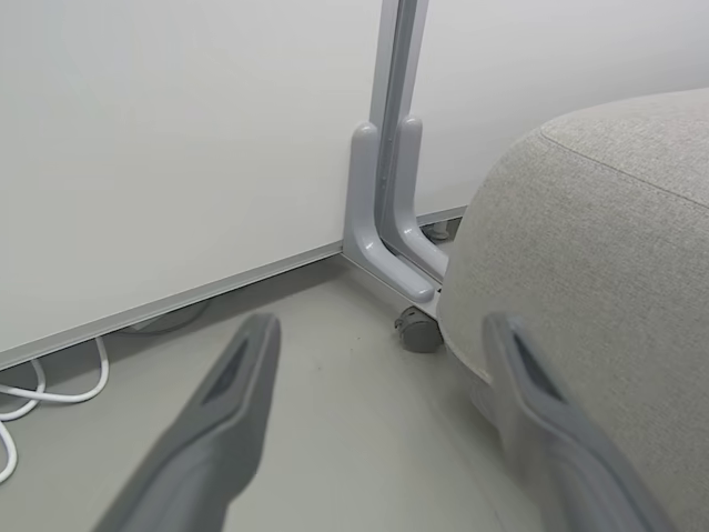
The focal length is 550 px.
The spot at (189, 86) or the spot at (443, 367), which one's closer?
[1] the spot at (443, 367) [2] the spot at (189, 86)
2

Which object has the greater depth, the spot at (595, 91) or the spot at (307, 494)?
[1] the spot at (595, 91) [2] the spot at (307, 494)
1

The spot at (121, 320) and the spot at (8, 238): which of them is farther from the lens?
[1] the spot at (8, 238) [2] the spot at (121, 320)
2

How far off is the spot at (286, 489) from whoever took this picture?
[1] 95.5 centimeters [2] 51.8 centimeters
2

